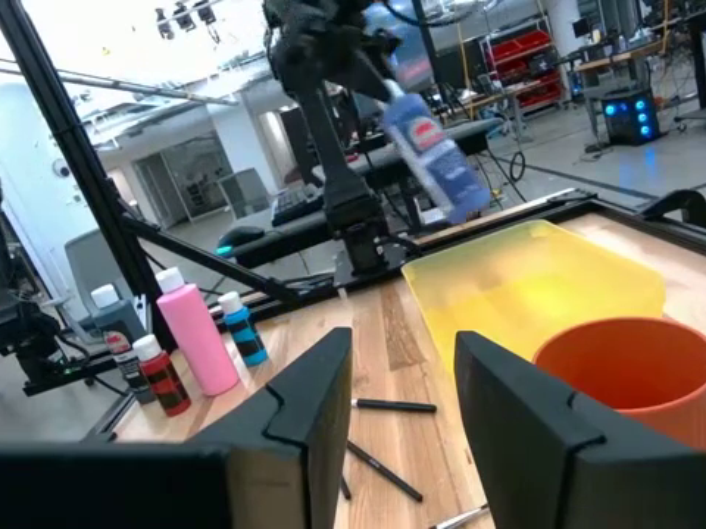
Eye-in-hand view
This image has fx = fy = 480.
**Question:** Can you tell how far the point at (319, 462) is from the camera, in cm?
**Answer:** 6.7

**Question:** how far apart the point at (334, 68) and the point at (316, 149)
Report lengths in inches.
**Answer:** 10.8

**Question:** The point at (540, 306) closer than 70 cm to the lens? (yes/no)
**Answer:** yes

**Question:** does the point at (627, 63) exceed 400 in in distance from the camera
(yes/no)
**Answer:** no

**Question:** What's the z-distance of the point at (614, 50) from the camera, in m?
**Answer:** 4.787

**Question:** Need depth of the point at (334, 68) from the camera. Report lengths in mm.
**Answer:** 482

